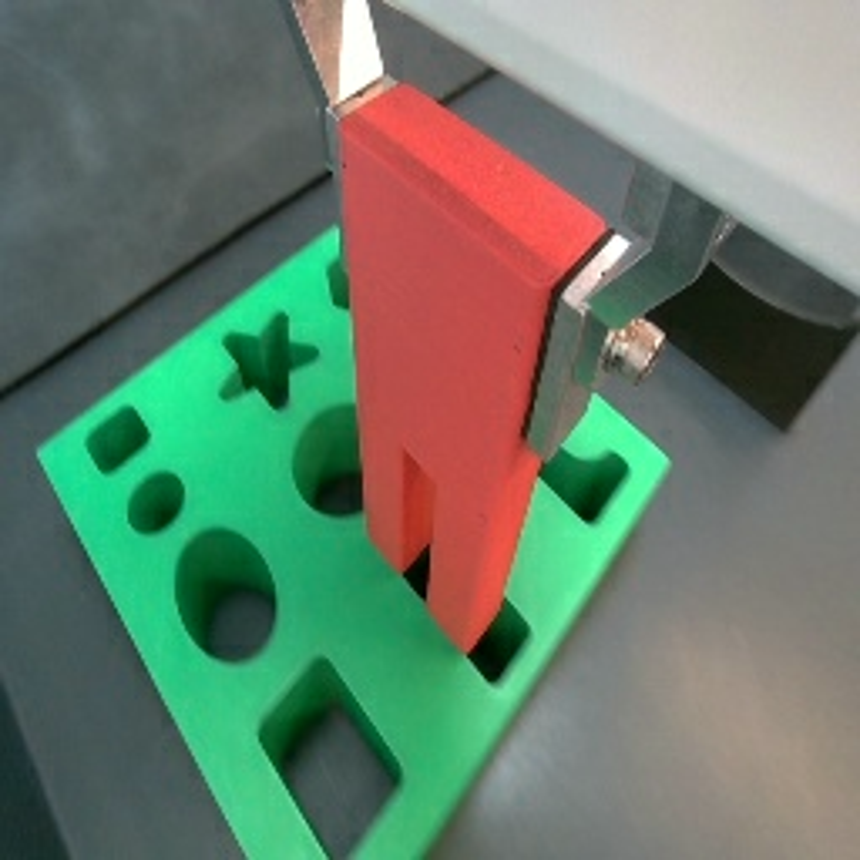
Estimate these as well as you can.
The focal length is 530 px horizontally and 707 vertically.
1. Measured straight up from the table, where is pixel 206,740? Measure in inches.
It's 1.9 inches up.
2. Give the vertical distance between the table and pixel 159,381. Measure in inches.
It's 1.9 inches up.
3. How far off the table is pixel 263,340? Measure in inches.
Its height is 1.7 inches.
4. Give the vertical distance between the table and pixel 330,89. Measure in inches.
It's 8.0 inches up.
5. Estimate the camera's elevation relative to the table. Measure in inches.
The camera is at 10.6 inches.
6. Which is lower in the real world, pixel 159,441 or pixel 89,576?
It's pixel 89,576.
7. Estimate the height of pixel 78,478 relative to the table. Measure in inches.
Its height is 1.9 inches.
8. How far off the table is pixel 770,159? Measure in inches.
Its height is 9.3 inches.
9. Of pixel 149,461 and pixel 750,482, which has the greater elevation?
Pixel 149,461 is higher.
